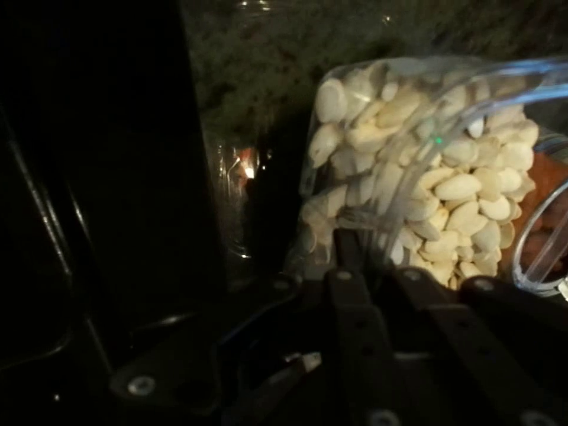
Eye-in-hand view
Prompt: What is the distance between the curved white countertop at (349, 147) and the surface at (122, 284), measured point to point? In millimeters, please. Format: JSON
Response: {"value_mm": null}

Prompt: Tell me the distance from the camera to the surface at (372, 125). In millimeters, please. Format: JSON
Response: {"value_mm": 160}

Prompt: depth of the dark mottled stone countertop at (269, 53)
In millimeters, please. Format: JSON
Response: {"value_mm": 195}

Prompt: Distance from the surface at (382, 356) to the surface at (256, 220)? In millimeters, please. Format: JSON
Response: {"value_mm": 155}

